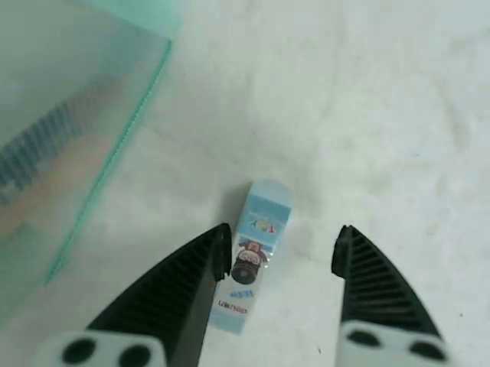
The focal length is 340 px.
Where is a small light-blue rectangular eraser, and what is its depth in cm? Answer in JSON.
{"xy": [260, 219], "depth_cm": 13.4}
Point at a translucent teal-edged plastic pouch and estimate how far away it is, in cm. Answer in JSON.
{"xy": [70, 100], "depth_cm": 14.0}
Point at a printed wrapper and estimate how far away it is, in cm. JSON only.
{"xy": [253, 257], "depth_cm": 13.2}
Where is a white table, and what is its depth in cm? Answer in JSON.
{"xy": [383, 92], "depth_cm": 13.5}
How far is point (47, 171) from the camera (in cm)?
14.9
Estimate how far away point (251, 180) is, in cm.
14.8
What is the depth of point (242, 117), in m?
0.141
